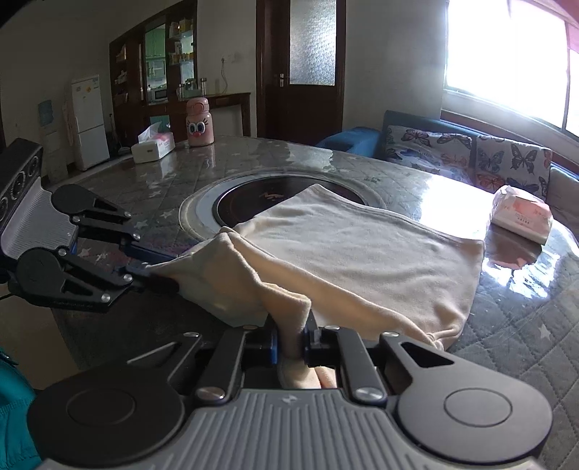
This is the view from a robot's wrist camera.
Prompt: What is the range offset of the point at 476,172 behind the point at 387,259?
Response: about 113.2 centimetres

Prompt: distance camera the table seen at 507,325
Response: about 19.5 centimetres

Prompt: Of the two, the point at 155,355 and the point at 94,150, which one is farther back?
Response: the point at 94,150

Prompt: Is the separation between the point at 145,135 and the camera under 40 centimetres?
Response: no

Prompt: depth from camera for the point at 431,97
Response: about 153.8 centimetres

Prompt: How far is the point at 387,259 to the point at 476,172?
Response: about 168.2 centimetres

